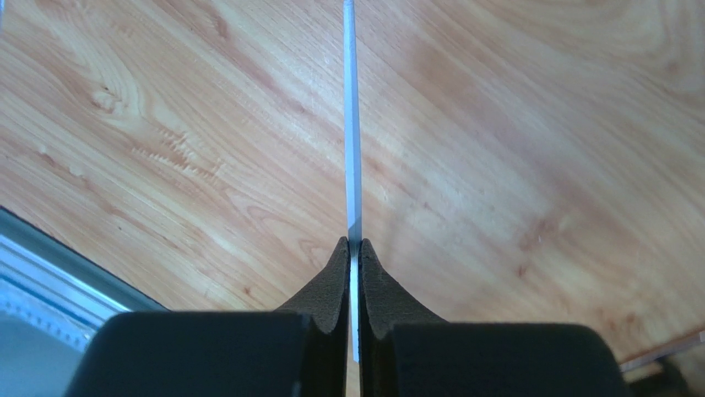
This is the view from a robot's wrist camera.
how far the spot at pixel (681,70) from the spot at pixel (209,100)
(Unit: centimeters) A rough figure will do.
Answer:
Roughly 23cm.
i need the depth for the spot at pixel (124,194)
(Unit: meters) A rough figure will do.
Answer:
Roughly 0.27m.
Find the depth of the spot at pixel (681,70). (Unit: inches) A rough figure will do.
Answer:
Roughly 6in.
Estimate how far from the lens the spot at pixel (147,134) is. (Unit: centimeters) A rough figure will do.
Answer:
Roughly 23cm.
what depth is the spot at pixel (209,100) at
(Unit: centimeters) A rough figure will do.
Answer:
Roughly 21cm.
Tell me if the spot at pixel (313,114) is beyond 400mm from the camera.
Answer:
No.
